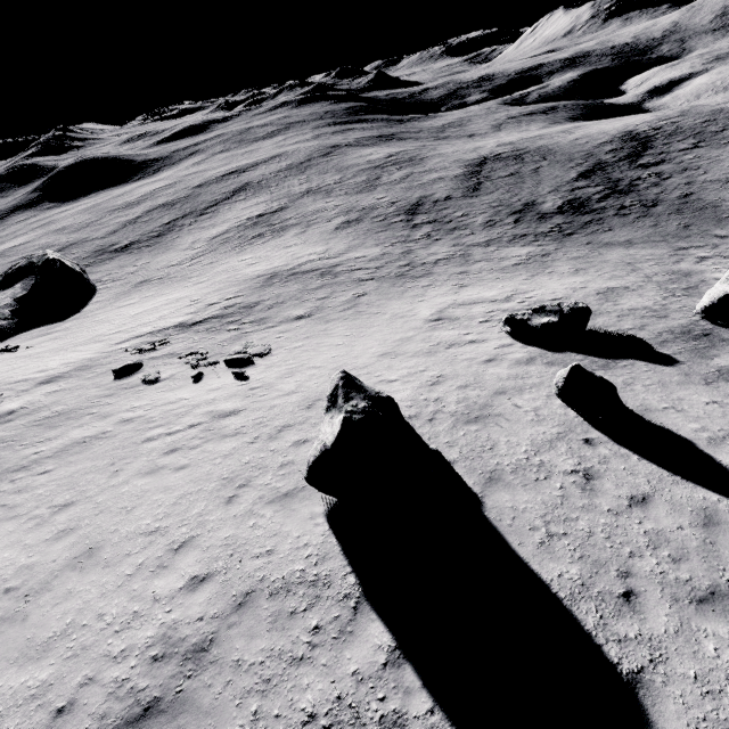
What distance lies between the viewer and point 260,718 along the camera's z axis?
5.30 m

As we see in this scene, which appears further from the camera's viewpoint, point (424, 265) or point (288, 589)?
point (424, 265)

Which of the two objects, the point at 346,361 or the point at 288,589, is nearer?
the point at 288,589

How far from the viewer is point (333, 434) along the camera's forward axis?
7.68 m

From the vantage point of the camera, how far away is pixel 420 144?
78938 mm

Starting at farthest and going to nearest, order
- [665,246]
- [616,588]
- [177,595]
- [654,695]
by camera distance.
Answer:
[665,246], [177,595], [616,588], [654,695]

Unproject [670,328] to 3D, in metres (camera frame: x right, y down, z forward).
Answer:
(13.45, -1.58, 16.03)

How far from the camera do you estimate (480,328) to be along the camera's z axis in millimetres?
17672

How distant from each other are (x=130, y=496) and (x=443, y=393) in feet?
31.4

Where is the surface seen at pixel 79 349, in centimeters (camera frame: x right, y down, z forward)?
(-1747, -94, 2231)

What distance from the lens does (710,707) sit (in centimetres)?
492

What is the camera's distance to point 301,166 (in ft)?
232

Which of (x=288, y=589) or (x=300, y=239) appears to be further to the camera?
(x=300, y=239)

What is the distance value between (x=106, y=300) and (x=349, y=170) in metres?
42.1

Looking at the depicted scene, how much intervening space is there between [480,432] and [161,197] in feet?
301

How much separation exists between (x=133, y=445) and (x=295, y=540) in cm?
701

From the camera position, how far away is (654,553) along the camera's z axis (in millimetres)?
6781

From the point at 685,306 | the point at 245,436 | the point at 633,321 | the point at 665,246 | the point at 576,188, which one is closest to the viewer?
the point at 245,436

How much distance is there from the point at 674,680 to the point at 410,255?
28.4 meters

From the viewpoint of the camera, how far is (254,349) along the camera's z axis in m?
17.9

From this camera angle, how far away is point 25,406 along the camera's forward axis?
50.6 feet

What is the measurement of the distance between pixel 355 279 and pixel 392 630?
75.0 feet

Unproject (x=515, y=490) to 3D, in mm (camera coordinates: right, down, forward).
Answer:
(3419, 2852, 8258)
